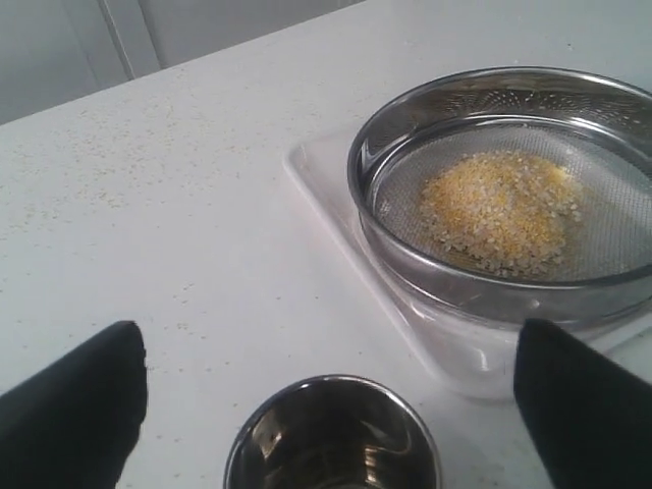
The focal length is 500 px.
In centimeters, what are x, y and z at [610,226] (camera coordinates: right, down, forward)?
(17.9, 0.3, 31.6)

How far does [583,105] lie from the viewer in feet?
1.190

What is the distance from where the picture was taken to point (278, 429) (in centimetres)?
18.0

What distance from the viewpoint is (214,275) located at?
33.3cm

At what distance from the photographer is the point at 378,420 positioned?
187mm

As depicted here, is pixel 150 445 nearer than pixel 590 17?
Yes

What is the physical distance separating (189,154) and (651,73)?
1.414 feet

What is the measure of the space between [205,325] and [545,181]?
23.5cm

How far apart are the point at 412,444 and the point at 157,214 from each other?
10.73 inches

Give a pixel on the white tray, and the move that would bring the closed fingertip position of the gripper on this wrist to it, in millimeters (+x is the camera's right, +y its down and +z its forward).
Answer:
(336,194), offset (7, -53, 255)

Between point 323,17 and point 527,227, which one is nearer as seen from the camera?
point 527,227

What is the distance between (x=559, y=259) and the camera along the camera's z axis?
0.301 metres

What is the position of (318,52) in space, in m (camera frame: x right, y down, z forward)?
(-0.007, -0.192, 0.570)

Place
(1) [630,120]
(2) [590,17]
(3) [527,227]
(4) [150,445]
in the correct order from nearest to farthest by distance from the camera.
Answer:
(4) [150,445], (3) [527,227], (1) [630,120], (2) [590,17]

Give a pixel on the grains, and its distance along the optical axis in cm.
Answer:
(498, 209), 32.0 cm

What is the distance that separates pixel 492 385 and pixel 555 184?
0.473 feet

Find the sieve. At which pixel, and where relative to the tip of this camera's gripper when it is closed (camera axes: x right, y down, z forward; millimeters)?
(488, 289), offset (80, 2, 131)

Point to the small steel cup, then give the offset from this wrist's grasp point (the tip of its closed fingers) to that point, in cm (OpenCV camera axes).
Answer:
[332, 437], offset (0.1, 5.3, 7.8)

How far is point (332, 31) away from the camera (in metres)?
0.615

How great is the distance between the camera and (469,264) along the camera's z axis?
0.307 metres

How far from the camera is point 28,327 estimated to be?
0.314 meters
